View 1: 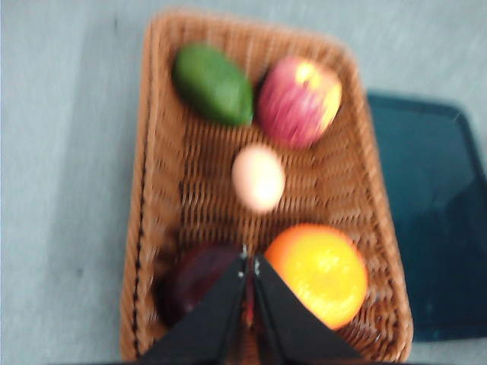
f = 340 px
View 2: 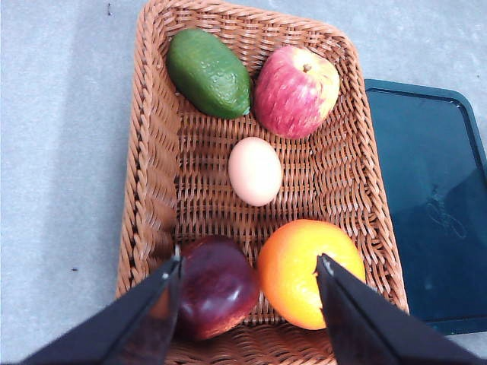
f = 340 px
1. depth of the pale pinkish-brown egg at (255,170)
approx. 0.275 meters
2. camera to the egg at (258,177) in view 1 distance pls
approx. 0.281 meters
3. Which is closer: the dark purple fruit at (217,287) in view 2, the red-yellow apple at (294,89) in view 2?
the dark purple fruit
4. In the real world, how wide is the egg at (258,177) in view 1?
approx. 0.044 meters
